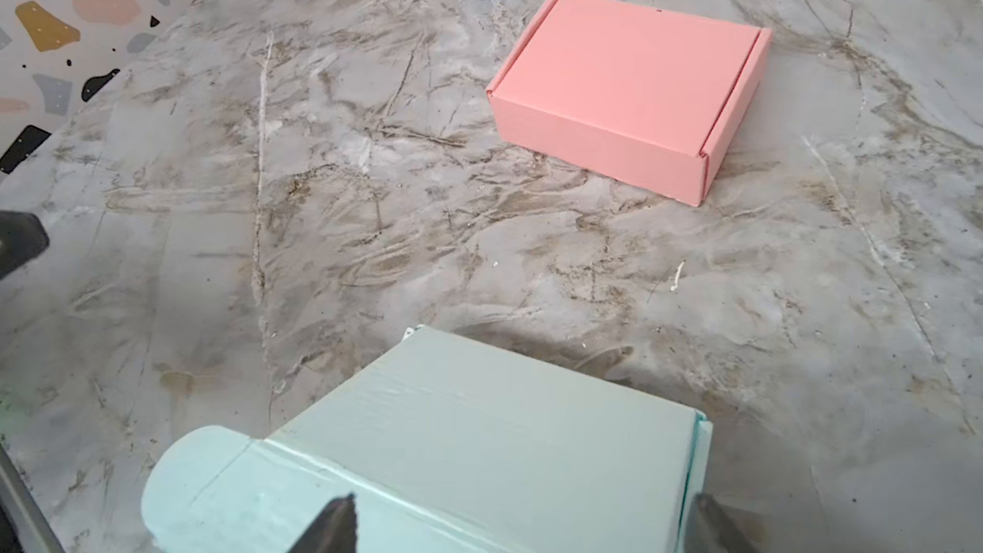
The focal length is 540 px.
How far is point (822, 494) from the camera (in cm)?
23.7
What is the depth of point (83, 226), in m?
0.46
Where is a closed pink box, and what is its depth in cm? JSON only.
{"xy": [626, 87], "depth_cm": 33.0}
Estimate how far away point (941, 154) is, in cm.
30.2
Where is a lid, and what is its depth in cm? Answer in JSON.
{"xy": [489, 435], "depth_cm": 20.5}
